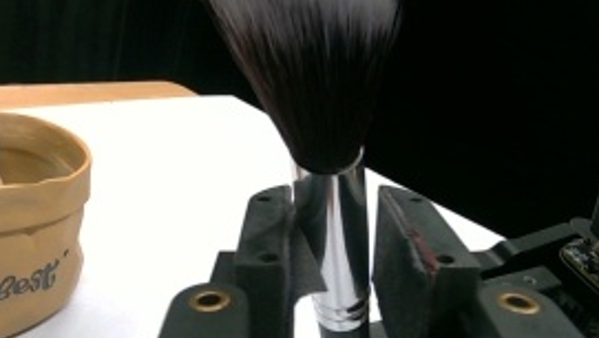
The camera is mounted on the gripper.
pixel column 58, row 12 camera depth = 1996 mm
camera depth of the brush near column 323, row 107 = 70 mm
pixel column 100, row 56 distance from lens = 2224 mm
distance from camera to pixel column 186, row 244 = 307 mm
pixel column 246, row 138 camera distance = 518 mm
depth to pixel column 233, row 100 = 623 mm
